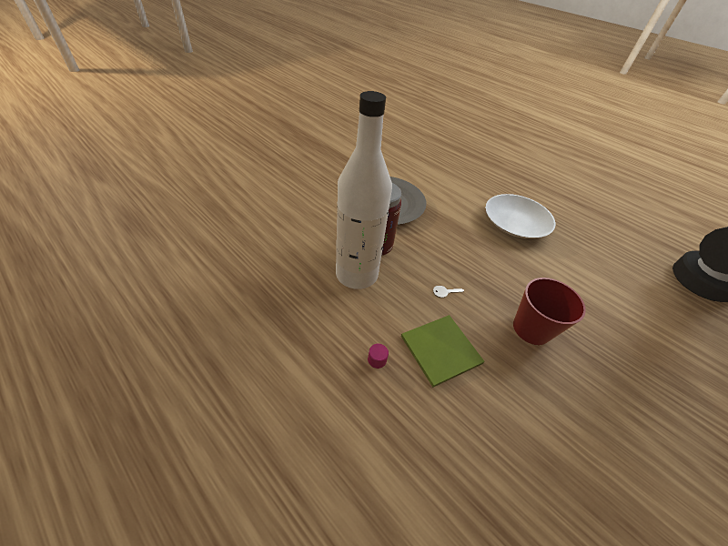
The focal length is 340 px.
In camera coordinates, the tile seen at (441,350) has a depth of 51.4cm.
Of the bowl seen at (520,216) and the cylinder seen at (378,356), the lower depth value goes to the cylinder.
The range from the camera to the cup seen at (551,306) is 55.1cm.
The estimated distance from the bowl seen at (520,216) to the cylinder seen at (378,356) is 49.0cm.
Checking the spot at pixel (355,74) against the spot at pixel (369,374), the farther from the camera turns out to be the spot at pixel (355,74).
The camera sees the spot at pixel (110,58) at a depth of 119.8cm.
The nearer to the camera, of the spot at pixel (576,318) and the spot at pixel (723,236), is the spot at pixel (576,318).
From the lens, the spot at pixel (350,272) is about 56.3cm away.
